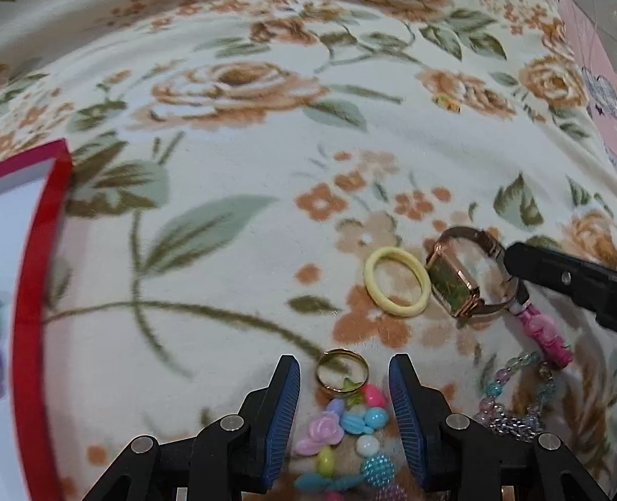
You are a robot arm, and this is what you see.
<question>Find the depth of point (x=450, y=335). Use inches. Digits only.</question>
<answer>5.0</answer>
<question>Please compare point (x=399, y=440) and point (x=446, y=52) and say which is nearer to the camera.</question>
<answer>point (x=399, y=440)</answer>
<question>From this vantage point, how far off is point (x=413, y=155), in inches? Digits only.</question>
<answer>7.6</answer>
<question>Tell me the distance between the camera and point (x=191, y=124). Use inches. Digits only.</question>
<answer>7.5</answer>
<question>Looking at this photo, what's the depth of point (x=492, y=392), in inches? Digits only.</question>
<answer>4.4</answer>
<question>I want to know how far point (x=454, y=33) is from the camera. Use inches. Digits only.</question>
<answer>15.5</answer>
<question>I'd like to know the distance between point (x=450, y=335) and point (x=446, y=52). Use inches. Digits only.</question>
<answer>16.9</answer>
